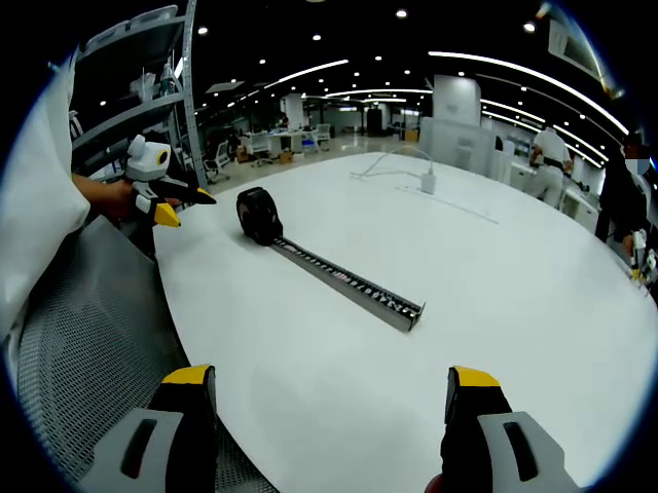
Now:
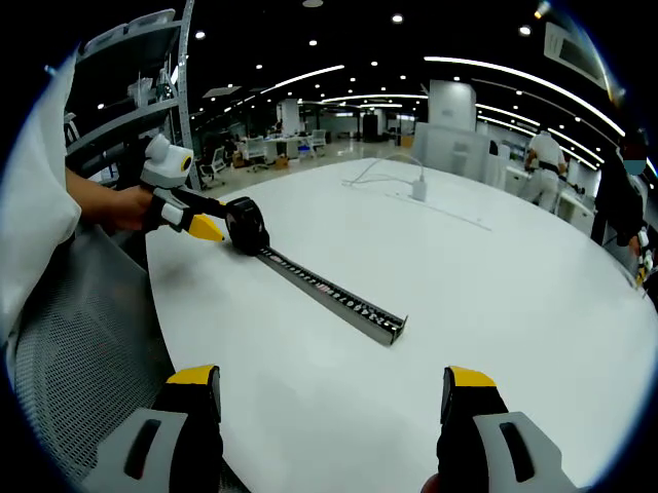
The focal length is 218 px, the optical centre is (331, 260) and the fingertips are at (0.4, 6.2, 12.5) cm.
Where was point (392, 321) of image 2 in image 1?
[410, 307]
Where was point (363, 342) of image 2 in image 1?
[380, 329]
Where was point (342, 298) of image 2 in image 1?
[360, 286]
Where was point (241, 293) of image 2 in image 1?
[254, 282]
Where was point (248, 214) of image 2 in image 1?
[261, 204]
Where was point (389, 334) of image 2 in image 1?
[407, 320]
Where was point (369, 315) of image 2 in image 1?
[387, 302]
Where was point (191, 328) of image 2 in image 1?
[203, 316]
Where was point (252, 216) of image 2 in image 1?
[266, 206]
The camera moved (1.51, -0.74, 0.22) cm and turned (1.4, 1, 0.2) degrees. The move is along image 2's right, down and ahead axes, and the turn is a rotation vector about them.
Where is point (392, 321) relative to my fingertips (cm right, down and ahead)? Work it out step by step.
In image 1: (410, 307)
Lens distortion: too large to triangulate
Estimated depth: about 20.3 cm
Right of the camera: about 5.9 cm
Down from the camera: about 6.0 cm
From the fingertips = (right, down, depth) - fingertips = (5.9, 6.0, 20.3) - (0.4, 6.2, 12.5) = (5.5, -0.2, 7.8) cm
Between the fingers? no
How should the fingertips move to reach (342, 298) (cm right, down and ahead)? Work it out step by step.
In image 1: (360, 286)
Lens distortion: small
Without the rotation = (360, 286) rotated by (-1.4, -1, -0.2) degrees = (356, 291)
Disparity in x = 356 - 342 = 14 px
Pixels from centre = 356 - 331 = 25 px
Depth = (focal length * move right - pixels from centre * move ahead) / disparity = (218 * 1.51 - 25 * 0.22) / 14 = (329.18 - 5.5) / 14 = 323.68 / 14 = 23.1 cm
Right of the camera = (x - centre x) * depth / focal length = (342 - 331) * 23.1 / 218 = 1.2 cm
Down from the camera = (y - centre y) * depth / focal length = (298 - 260) * 23.1 / 218 = 4.0 cm
From the fingertips = (right, down, depth) - fingertips = (1.2, 4.0, 23.1) - (0.4, 6.2, 12.5) = (0.8, -2.2, 10.6) cm
Between the fingers? no
